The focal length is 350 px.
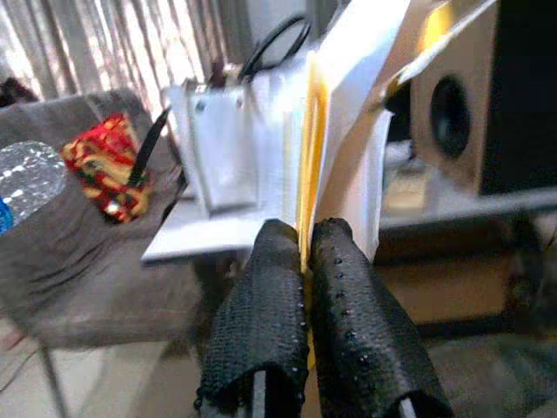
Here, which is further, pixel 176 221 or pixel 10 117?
pixel 10 117

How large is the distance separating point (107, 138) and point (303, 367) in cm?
141.9

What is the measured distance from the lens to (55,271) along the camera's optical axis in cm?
91.1

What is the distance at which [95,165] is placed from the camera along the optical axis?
4.048 feet

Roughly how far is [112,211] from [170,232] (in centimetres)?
85.6

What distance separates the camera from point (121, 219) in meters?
1.251

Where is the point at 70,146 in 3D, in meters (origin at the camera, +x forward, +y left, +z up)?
(1.198, 0.714, 0.199)

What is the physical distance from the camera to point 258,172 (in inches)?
19.85

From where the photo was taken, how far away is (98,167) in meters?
1.234

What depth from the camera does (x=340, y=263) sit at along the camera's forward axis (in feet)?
0.235

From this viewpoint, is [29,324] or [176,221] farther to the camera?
[29,324]

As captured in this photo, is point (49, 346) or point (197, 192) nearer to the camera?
point (197, 192)

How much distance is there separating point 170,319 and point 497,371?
617mm

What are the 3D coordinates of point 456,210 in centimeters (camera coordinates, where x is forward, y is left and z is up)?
(44.9, -22.6, -0.7)

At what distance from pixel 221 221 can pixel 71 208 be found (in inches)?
28.35

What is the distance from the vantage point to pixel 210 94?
1.530ft

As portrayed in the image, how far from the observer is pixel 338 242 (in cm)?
8.0

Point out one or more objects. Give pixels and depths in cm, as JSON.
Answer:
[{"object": "table", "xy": [201, 235], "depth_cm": 48.2}]
